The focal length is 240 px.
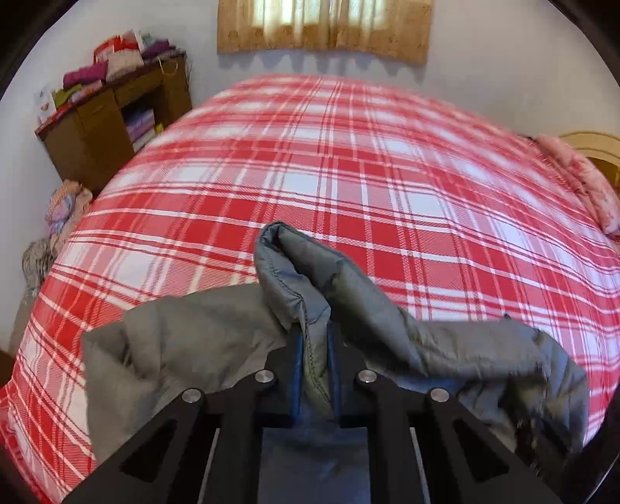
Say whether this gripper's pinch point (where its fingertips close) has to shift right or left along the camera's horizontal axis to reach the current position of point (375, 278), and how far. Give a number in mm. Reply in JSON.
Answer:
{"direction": "right", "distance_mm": 54}

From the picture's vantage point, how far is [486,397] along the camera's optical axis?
0.411ft

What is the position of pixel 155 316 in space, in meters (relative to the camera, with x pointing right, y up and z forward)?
(-0.114, -0.036, 0.142)

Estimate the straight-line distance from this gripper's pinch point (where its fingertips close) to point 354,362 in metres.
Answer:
0.046

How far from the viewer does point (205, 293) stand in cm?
16.2

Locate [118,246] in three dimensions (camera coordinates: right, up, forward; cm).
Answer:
(-22.8, 2.3, 20.7)

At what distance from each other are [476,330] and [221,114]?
0.604 meters

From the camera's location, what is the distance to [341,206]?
250mm

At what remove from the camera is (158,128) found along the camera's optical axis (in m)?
1.315

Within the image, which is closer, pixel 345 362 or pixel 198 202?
pixel 345 362

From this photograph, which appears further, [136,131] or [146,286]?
[136,131]

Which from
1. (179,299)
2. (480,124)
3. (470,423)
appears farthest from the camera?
(480,124)

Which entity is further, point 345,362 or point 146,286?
point 146,286

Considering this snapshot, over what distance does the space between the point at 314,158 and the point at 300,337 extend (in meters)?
0.274

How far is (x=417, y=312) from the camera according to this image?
0.180 m

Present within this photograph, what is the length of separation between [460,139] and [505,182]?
17.0cm

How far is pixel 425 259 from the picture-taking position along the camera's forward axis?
214mm

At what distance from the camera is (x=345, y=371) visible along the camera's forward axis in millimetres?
82

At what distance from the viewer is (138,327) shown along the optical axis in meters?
0.134

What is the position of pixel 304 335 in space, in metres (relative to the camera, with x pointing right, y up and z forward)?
(-0.004, -0.032, 0.108)

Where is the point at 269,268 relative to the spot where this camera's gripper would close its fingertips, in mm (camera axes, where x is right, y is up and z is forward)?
(-25, 34, 7)

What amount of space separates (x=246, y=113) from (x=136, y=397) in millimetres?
538

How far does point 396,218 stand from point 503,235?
17.0 cm

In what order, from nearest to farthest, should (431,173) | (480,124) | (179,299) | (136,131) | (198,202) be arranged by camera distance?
(179,299)
(198,202)
(431,173)
(480,124)
(136,131)

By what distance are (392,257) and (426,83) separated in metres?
1.906

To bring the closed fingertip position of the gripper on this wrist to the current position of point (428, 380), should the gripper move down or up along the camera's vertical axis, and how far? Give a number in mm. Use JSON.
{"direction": "down", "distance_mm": 42}

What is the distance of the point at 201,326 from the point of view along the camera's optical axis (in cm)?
14.5
